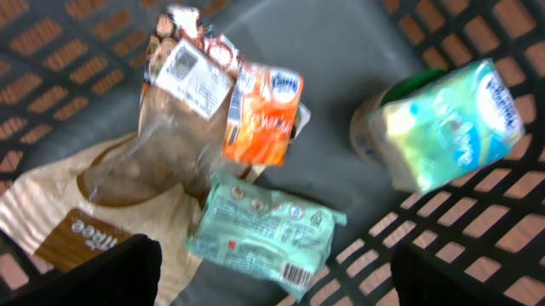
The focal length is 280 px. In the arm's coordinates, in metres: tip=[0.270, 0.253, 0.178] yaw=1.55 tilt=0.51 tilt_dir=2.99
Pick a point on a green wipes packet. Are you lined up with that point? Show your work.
Green wipes packet: at (264, 236)
Where the gripper would land: (260, 203)
Gap right in the image ~ 0.004 m
Gap up in the image ~ -0.027 m
Image right, in the arm's axes = (cos(yaw), sin(yaw)) = (cos(1.55), sin(1.55)) = (0.021, 1.000)
Image up, in the arm's axes = (-sin(yaw), cos(yaw)) = (-1.000, 0.021)
Move = gap right * image right + gap up * image up = 0.004 * (0.021, 1.000) + (-0.027) * (-1.000, 0.021) = (0.027, 0.003) m
New position = tip + move = (0.270, 0.253) + (0.027, 0.003) = (0.297, 0.256) m
Length of the move = sqrt(0.027**2 + 0.003**2) = 0.027 m
Lined up (within 0.02 m)? 0.027 >= 0.02, so no
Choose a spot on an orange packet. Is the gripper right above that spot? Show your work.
Orange packet: at (266, 97)
Where the gripper would land: (260, 203)
Gap right in the image ~ 0.002 m
Gap up in the image ~ 0.079 m
Image right, in the arm's axes = (cos(yaw), sin(yaw)) = (cos(1.55), sin(1.55)) = (0.021, 1.000)
Image up, in the arm's axes = (-sin(yaw), cos(yaw)) = (-1.000, 0.021)
Move = gap right * image right + gap up * image up = 0.002 * (0.021, 1.000) + 0.079 * (-1.000, 0.021) = (-0.079, 0.004) m
New position = tip + move = (0.270, 0.253) + (-0.079, 0.004) = (0.191, 0.257) m
Length of the move = sqrt((-0.079)**2 + 0.004**2) = 0.079 m
Lined up (within 0.02 m)? 0.079 >= 0.02, so no
